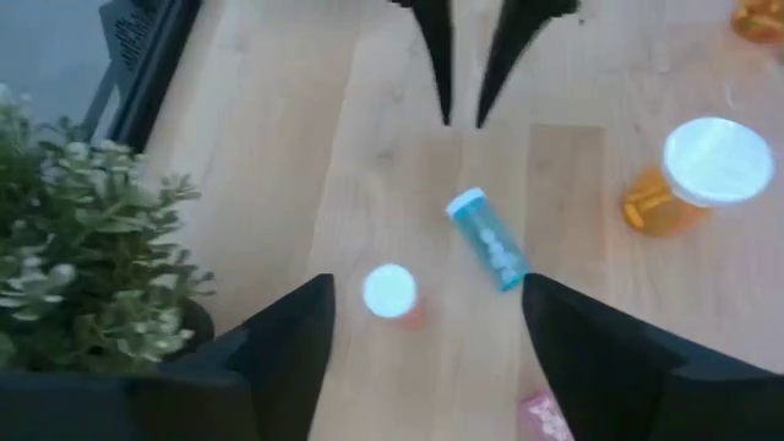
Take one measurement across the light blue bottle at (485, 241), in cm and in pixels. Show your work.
Physical size ≈ 2.3 cm
Edges: (474, 249), (506, 228)
Size in the image = √((506 − 474)² + (249 − 228)²) = 38 px
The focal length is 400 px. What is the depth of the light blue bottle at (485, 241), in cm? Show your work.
Depth = focal length × physical size / size in the image = 400 × 2.3 / 38 = 24.2 cm
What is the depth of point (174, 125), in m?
0.324
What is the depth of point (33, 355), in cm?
11.2
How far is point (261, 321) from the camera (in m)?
0.077
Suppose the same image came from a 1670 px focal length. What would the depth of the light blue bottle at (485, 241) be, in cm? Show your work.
Depth = focal length × physical size / size in the image = 1670 × 2.3 / 38 = 101.1 cm
